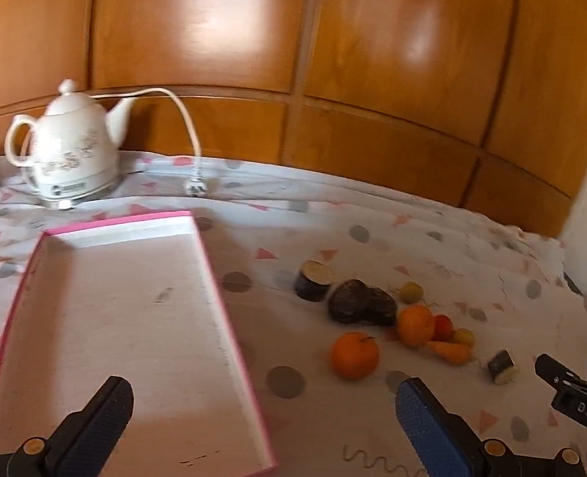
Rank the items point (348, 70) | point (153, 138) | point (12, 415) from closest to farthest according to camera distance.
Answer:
point (12, 415) < point (348, 70) < point (153, 138)

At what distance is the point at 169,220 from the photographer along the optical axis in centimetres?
34.5

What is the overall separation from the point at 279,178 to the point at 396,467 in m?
0.462

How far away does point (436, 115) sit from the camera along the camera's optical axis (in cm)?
51.5

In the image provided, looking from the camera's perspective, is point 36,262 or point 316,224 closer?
point 36,262

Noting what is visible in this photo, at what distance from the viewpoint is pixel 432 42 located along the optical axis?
442mm

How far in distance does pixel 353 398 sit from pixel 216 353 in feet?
0.377

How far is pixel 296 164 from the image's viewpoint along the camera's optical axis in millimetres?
565

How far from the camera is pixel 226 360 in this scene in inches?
8.78

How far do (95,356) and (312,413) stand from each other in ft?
0.571

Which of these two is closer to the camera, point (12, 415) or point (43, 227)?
point (12, 415)

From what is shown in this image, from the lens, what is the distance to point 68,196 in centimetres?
38.7

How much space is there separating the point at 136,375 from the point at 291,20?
53.2cm

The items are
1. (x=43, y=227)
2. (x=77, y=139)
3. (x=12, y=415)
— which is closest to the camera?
(x=12, y=415)

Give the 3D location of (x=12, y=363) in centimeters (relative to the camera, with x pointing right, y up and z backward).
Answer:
(-22.0, -8.9, -15.7)

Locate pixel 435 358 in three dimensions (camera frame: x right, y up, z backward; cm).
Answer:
(14.5, -11.3, -27.6)

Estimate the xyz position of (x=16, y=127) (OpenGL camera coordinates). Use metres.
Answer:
(-0.428, 0.202, -0.335)

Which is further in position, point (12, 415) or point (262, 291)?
point (262, 291)

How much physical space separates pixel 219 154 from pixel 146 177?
135 mm

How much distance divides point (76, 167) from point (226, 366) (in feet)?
1.203

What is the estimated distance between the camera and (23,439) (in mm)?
119

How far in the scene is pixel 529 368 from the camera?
28.5 centimetres

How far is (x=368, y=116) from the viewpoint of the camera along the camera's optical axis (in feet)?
1.718
